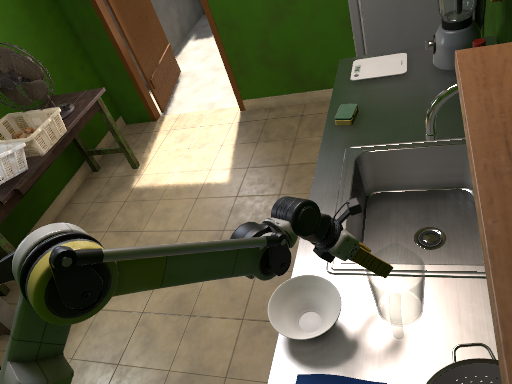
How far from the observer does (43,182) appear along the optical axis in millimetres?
3286

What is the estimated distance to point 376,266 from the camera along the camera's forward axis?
2.969 feet

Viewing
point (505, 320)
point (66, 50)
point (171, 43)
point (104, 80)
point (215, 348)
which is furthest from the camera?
point (171, 43)

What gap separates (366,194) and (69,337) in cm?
186.4

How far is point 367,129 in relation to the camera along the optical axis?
154.4cm

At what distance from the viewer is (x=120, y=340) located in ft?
7.637

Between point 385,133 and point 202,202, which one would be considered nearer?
point 385,133

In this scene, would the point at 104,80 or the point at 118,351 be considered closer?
the point at 118,351

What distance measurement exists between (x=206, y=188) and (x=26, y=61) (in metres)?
1.349

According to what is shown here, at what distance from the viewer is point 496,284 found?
323 mm

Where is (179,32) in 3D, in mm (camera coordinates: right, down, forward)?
(-941, -1962, 5424)

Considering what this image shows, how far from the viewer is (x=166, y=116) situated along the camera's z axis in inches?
161.13

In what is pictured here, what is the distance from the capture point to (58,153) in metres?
2.813

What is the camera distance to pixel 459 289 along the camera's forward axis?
1.003 m

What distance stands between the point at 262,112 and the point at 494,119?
325.1cm

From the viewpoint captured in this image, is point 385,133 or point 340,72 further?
point 340,72

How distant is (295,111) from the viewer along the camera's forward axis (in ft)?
11.525

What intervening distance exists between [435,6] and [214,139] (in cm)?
189.4

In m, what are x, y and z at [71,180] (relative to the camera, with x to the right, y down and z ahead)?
(-1.479, -0.092, 3.534)

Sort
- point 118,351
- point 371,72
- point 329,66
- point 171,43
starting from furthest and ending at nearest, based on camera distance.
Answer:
point 171,43 > point 329,66 > point 118,351 > point 371,72

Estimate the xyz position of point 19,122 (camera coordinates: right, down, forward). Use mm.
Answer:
(-1568, -461, 2923)

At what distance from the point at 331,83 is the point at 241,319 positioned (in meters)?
1.996

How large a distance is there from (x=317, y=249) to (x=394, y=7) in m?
1.822
